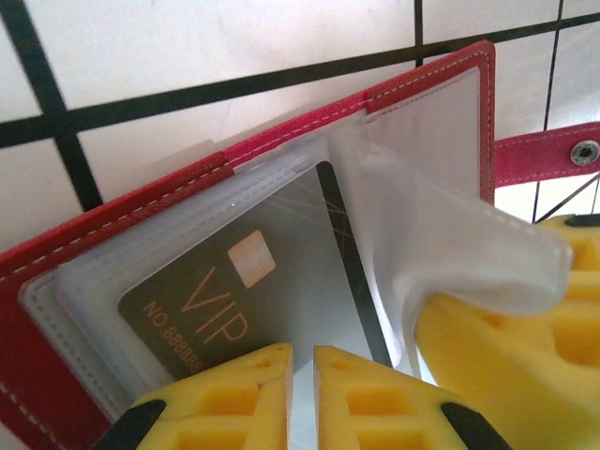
Could you estimate how far the dark VIP card at [254, 292] is from the camera?
9.0cm
Could you estimate how far the spot at pixel [516, 149] is from the camera?
15.3cm
Could you estimate how far the spot at pixel [160, 351] is from the camera?
7.8cm
Could you estimate how far the spot at pixel [269, 322] is from the camera?
9.5cm
Could you estimate how far the spot at pixel [396, 362] is from the camera?
13.3cm
Could you estimate how far the spot at pixel [315, 229] is from the camera?
9.9cm
How far does the dark VIP card at [254, 292] sit from the spot at pixel [160, 351]?
2.4cm
